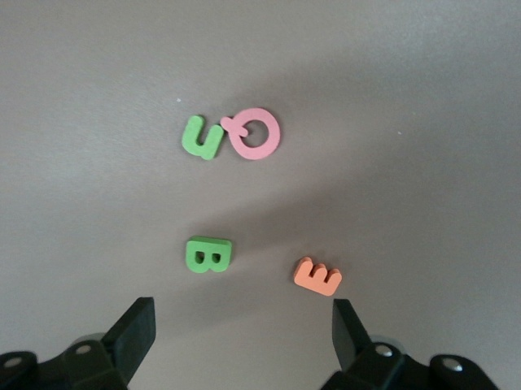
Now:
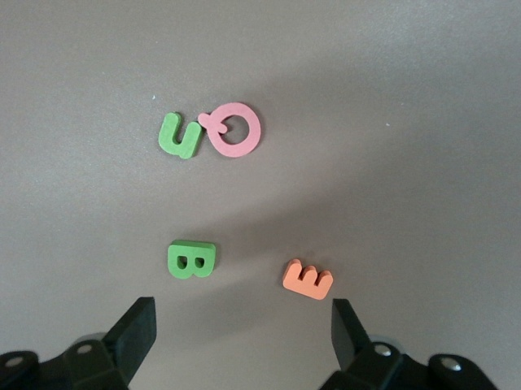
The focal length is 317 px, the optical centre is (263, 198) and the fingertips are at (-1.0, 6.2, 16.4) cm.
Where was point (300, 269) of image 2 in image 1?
[311, 266]
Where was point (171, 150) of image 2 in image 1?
[193, 151]
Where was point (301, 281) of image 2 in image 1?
[311, 278]
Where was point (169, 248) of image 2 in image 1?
[188, 243]
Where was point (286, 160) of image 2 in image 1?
[301, 163]
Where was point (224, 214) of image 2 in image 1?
[241, 212]
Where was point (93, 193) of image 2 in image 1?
[116, 189]
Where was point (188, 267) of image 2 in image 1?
[205, 262]
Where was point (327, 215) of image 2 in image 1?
[338, 217]
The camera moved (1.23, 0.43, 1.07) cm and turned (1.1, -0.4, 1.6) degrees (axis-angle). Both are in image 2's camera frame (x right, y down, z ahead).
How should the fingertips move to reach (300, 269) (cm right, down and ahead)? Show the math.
Same point in image 1: (311, 266)
Lens distortion: small
Corrected for the turn = (311, 266) rotated by (-1.1, 0.4, -1.6) degrees = (315, 271)
Disparity in x = 315 - 300 = 15 px
Pixels from centre = 315 - 263 = 52 px
Depth = (focal length × move right - pixels from centre × move ahead) / disparity = (317 × 1.23 - 52 × 1.07) / 15 = (389.91 - 55.64) / 15 = 334.27 / 15 = 22.3 cm
Right of the camera = (x - centre x) × depth / focal length = (300 - 263) × 22.3 / 317 = 2.6 cm
Down from the camera = (y - centre y) × depth / focal length = (269 - 198) × 22.3 / 317 = 5.0 cm
Offset = (right, down, depth) - fingertips = (2.6, 5.0, 22.3) - (-1.0, 6.2, 16.4) = (3.6, -1.2, 5.9) cm
Between the fingers? no
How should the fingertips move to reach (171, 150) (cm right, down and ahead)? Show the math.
Same point in image 1: (193, 151)
Lens distortion: small
Corrected for the turn = (193, 151) rotated by (-1.1, 0.4, -1.6) degrees = (194, 159)
Disparity in x = 194 - 171 = 23 px
Pixels from centre = 194 - 263 = -69 px
Depth = (focal length × move right - pixels from centre × move ahead) / disparity = (317 × 1.23 - (-69) × 1.07) / 23 = (389.91 - (-73.83)) / 23 = 463.74 / 23 = 20.2 cm
Right of the camera = (x - centre x) × depth / focal length = (171 - 263) × 20.2 / 317 = -5.9 cm
Down from the camera = (y - centre y) × depth / focal length = (150 - 198) × 20.2 / 317 = -3.1 cm
Offset = (right, down, depth) - fingertips = (-5.9, -3.1, 20.2) - (-1.0, 6.2, 16.4) = (-4.9, -9.3, 3.8) cm
Between the fingers? no
